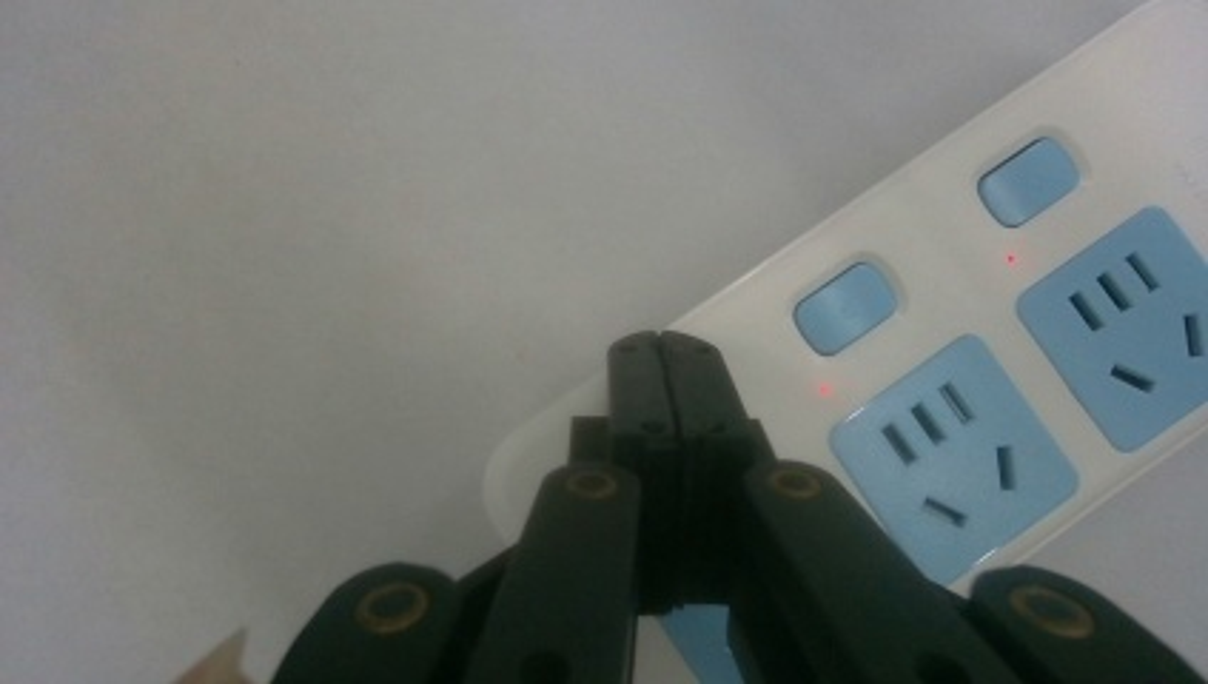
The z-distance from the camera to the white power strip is 0.111 meters.
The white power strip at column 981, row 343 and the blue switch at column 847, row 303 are 0.025 meters apart.
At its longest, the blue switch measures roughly 0.018 meters.
